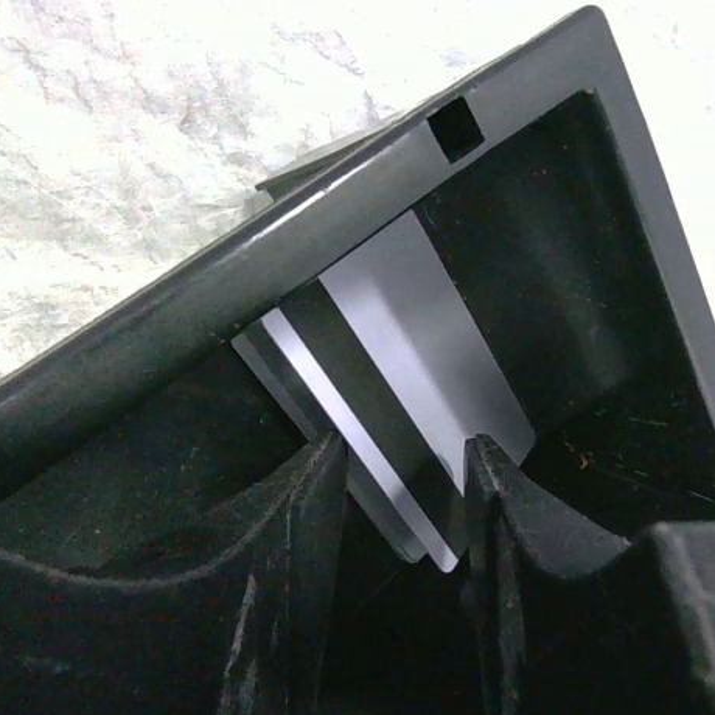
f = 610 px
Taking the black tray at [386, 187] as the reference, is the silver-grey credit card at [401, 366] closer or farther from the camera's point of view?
farther
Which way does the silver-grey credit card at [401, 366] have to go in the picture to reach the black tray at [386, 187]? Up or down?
up
